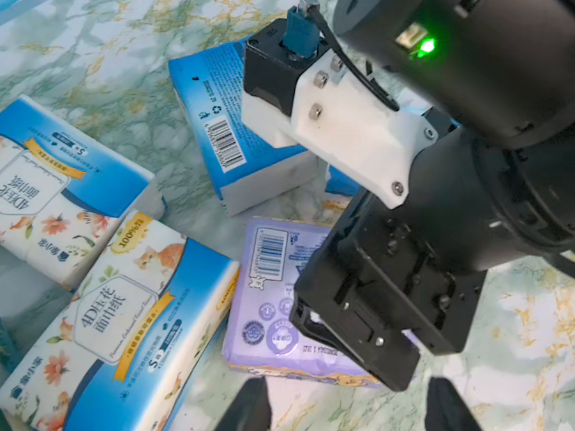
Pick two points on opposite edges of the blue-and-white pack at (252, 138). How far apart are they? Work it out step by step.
Real size ≈ 13.8 cm
Endpoints: (212, 48), (277, 194)
Size in pixels = √((277 - 212)² + (194 - 48)²) = 160 px
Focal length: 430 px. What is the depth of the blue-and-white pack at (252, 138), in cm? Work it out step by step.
Distance from the camera = focal length × real size / size in pixels = 430 × 13.8 / 160 = 37.1 cm
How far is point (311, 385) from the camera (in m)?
0.339
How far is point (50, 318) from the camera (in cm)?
33.7
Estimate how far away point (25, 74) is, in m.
0.432
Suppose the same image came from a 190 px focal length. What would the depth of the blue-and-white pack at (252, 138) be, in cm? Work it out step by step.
Distance from the camera = focal length × real size / size in pixels = 190 × 13.8 / 160 = 16.4 cm
